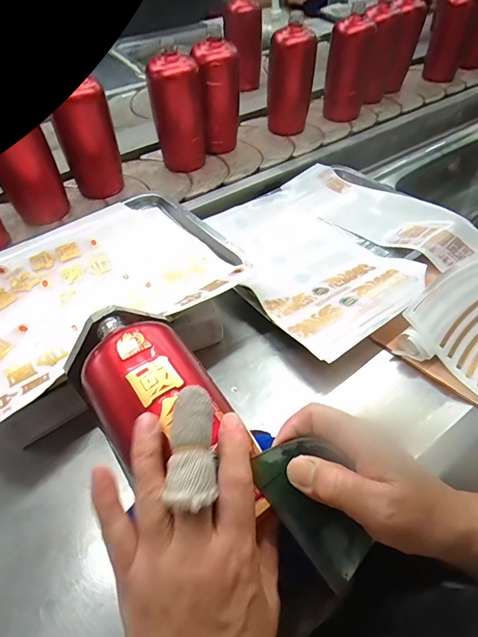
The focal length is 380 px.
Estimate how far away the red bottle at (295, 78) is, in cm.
74.0
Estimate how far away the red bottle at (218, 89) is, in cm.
68.4
